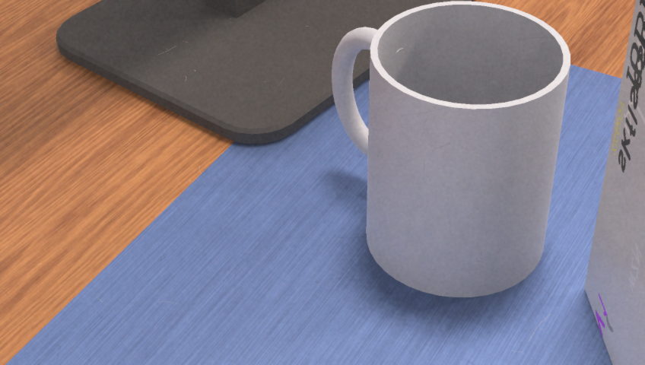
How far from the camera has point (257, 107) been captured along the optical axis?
0.62m

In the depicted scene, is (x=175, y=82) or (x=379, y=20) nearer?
(x=175, y=82)

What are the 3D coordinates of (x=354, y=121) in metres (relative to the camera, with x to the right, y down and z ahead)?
(0.015, -0.029, 0.568)

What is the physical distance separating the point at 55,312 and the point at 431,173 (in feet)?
0.58

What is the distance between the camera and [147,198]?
1.906 feet

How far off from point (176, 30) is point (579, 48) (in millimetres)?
231

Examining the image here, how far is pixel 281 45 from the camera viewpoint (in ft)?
2.20

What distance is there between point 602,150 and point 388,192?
15.2 centimetres

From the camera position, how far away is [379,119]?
49.3cm

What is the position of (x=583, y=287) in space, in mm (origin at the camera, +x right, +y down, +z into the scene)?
(116, 47, 529)

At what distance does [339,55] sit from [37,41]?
8.97 inches

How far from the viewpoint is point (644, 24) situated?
42.9 cm

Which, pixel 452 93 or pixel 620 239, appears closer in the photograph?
pixel 620 239

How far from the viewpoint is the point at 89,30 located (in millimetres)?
683

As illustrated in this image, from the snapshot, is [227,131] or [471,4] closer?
[471,4]

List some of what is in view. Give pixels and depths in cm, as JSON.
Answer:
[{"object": "mug", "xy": [457, 158], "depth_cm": 47.7}]

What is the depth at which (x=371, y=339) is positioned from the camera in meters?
0.51

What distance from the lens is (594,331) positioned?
1.667 ft
